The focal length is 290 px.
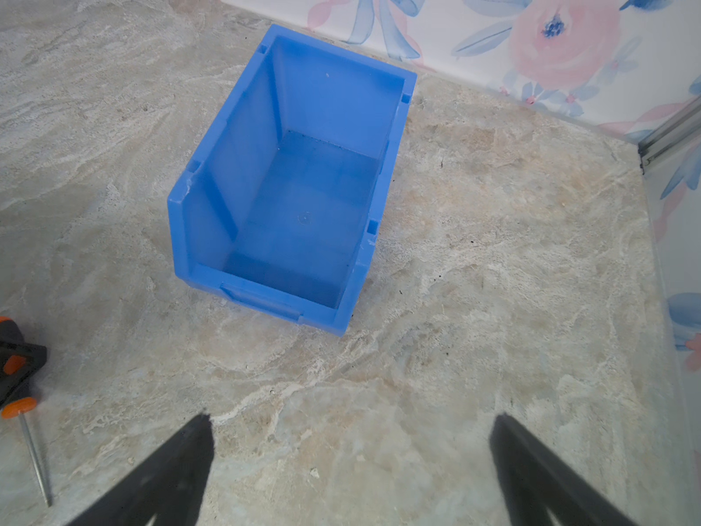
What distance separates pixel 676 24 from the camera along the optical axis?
36.7cm

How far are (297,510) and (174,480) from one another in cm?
22.9

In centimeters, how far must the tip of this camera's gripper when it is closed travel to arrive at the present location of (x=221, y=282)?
19.7

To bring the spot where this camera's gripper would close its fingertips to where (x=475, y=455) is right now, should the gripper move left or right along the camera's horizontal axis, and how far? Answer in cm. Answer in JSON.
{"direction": "right", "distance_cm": 12.0}

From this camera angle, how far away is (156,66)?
40.0 cm

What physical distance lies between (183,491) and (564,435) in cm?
35.9

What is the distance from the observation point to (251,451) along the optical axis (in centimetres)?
26.3

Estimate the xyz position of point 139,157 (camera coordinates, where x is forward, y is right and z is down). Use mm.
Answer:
(350, -247, -116)

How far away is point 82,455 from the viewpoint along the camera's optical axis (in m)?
0.249

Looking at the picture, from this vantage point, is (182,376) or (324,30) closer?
(182,376)

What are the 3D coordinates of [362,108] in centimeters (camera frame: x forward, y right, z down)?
(32.7, 1.3, -16.1)

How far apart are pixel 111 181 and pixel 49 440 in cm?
24.1

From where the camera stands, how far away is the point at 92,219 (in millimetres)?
318

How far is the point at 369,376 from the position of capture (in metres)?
0.296

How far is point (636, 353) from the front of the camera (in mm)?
337

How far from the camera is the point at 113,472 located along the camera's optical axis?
0.247 m

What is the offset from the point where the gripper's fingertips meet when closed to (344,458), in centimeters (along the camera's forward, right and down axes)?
(17.4, -0.6, 11.6)

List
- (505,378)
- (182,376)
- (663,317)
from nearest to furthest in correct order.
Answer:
(182,376) → (505,378) → (663,317)

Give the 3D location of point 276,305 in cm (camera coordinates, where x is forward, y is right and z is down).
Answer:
(25.9, -6.5, 3.5)

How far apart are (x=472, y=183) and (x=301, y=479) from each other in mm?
373

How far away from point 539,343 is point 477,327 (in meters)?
0.073

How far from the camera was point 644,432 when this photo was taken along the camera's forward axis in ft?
1.007

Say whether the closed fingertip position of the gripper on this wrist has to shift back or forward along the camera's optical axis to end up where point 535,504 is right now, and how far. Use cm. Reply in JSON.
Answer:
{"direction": "back", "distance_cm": 1.7}

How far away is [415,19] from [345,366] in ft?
1.561

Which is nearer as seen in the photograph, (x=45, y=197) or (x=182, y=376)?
(x=182, y=376)

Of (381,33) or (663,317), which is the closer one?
(663,317)

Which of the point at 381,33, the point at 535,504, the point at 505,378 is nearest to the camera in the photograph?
the point at 535,504
